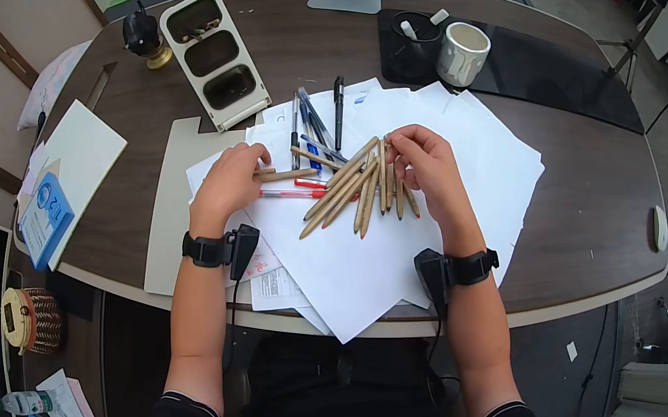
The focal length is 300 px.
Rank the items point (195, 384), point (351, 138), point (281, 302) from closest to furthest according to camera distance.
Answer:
point (195, 384) < point (281, 302) < point (351, 138)

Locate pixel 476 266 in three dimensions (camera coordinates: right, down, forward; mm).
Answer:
(165, 68, 315)

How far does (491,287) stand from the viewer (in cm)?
32.2

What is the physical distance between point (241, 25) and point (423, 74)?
441 millimetres

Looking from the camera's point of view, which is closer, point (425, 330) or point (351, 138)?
point (425, 330)

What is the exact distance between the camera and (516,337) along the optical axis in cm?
109.4

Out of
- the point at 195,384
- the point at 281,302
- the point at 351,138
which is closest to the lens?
the point at 195,384

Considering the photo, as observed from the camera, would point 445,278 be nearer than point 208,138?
Yes

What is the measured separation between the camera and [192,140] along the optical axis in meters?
0.481

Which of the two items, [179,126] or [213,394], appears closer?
[213,394]

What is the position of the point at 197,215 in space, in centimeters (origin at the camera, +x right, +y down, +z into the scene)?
(-15.8, 0.9, 32.2)

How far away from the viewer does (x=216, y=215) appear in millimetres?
317

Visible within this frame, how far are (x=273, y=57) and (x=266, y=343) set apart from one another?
58.2cm

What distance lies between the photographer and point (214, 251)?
0.322 m

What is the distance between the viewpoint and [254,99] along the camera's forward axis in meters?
0.465

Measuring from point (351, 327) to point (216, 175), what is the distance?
0.255m

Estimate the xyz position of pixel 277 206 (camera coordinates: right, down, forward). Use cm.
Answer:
(-8.3, -0.2, 43.2)

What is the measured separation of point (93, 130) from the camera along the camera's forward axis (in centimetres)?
50.5

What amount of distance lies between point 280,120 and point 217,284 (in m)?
0.283

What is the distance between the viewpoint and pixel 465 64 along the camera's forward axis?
0.430 metres

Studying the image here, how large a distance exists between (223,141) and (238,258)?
0.224 meters

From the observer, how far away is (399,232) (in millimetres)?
416

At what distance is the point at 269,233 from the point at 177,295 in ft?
0.515
